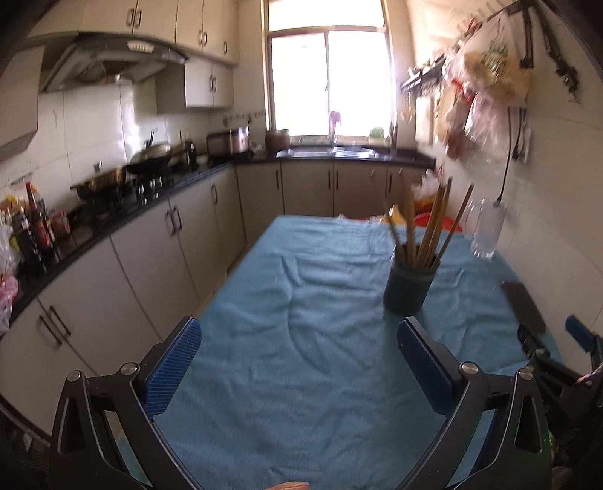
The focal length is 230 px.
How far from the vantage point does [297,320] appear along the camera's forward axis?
0.369 m

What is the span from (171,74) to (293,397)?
1.934 m

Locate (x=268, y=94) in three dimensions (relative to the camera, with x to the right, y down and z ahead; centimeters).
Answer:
(-29.7, -149.7, 183.7)

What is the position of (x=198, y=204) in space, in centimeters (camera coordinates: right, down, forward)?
(-59.6, -27.7, 125.8)

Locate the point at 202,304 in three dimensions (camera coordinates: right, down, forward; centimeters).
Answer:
(-62.6, 34.3, 136.8)

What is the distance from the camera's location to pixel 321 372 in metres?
0.282

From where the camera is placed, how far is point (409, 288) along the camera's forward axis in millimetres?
333

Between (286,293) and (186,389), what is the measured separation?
24.8 cm

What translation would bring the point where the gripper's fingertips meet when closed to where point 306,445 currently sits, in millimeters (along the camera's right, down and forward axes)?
(8, 181, 61)

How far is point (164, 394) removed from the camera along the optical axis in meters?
0.067

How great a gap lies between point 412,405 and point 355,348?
0.404ft

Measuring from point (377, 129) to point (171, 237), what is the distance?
1836 mm

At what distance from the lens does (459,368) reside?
0.062 meters

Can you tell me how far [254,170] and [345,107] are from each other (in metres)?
1.047

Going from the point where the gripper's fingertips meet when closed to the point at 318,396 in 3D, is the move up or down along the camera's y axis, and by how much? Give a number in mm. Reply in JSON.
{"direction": "down", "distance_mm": 147}

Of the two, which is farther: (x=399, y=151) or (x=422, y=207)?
(x=399, y=151)

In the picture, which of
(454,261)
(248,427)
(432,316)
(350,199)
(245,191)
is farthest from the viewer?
(245,191)

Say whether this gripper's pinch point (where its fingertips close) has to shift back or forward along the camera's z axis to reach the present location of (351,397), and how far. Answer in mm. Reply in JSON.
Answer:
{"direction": "forward", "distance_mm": 116}

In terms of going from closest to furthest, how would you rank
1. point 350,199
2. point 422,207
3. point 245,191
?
point 422,207
point 350,199
point 245,191

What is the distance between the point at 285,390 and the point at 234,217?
1.608 meters

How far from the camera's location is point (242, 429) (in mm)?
207

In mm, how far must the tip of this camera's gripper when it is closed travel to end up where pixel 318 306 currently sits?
274

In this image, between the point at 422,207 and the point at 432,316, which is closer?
the point at 432,316

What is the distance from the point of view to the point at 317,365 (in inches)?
11.52

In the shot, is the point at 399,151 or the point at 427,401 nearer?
the point at 427,401

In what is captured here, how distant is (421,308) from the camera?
1.225 ft

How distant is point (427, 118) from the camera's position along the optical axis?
1.291m
